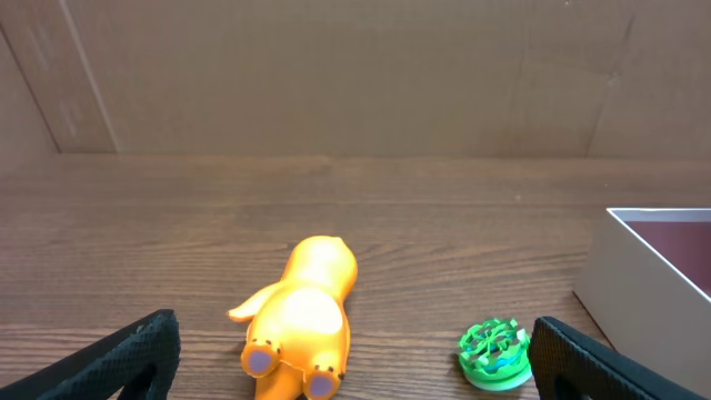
| horizontal and vertical TCP correction for the orange plush toy @ [294, 355] (cm; use signs: + is right and down) | (-4, 10) |
| the green disc toy @ [494, 342] lateral offset from jaws (cm; use signs: + is right) | 10 |
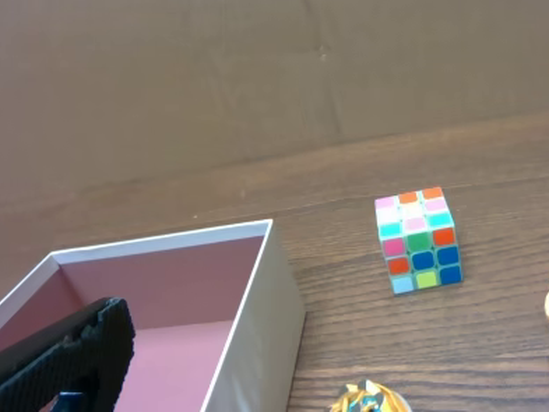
| the colour-tiled puzzle cube lateral offset from jaws (cm; positive means right) | 6 |
